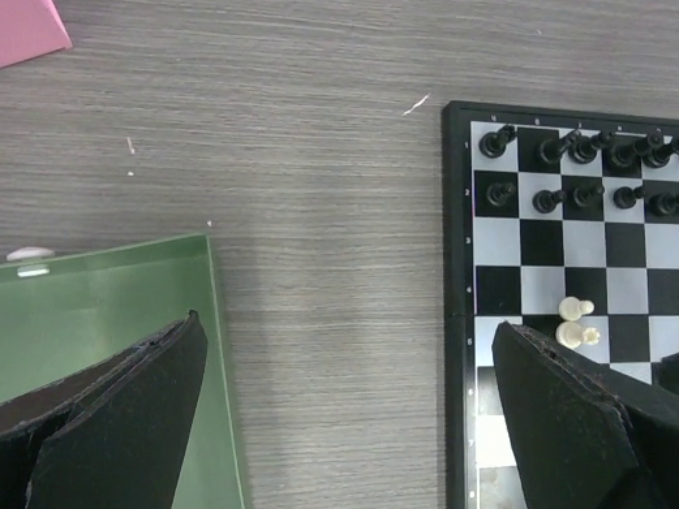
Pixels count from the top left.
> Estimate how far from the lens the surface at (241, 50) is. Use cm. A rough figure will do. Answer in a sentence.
The distance from the camera to the surface at (241, 50) is 34cm.
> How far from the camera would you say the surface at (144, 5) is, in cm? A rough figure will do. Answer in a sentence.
The distance from the camera to the surface at (144, 5) is 33cm.
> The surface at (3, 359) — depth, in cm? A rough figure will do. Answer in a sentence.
From the viewpoint of this photo, the surface at (3, 359) is 30cm away.
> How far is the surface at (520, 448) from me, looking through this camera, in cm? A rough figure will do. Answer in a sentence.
In camera coordinates, the surface at (520, 448) has a depth of 12cm.
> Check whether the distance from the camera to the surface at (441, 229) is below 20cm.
no
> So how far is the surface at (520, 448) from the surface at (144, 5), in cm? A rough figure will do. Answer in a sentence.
Going straight from the surface at (520, 448) to the surface at (144, 5) covers 34cm.
